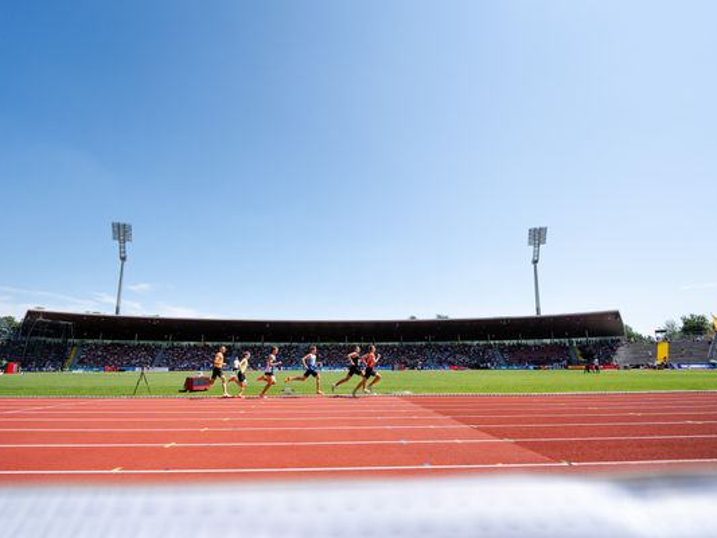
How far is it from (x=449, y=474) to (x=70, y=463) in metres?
4.91

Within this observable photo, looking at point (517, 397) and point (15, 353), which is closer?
point (517, 397)

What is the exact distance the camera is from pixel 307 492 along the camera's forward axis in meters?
2.84

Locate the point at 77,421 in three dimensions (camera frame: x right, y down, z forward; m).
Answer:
(-6.23, 3.39, 9.00)

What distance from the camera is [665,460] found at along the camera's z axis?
563 cm

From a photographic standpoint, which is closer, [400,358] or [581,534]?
[581,534]

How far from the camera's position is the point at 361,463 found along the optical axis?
17.9 feet

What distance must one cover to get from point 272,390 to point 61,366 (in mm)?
46778

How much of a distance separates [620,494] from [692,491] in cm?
42

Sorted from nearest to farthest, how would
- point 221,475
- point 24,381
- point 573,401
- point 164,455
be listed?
point 221,475 → point 164,455 → point 573,401 → point 24,381

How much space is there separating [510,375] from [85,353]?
5351 cm

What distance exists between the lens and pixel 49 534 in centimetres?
215

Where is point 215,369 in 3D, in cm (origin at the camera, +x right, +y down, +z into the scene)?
(-503, 354, 1447)

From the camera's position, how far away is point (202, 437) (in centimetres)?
705

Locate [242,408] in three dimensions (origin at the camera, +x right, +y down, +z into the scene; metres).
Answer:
(-3.16, 3.80, 11.22)

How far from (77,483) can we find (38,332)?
6617cm

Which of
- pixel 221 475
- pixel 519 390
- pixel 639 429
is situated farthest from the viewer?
pixel 519 390

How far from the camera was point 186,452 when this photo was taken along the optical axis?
19.5 ft

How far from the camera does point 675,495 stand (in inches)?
111

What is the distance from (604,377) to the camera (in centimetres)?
2836

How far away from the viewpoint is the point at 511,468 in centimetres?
525

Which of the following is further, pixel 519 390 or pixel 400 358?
pixel 400 358

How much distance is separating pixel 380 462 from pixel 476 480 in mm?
2264
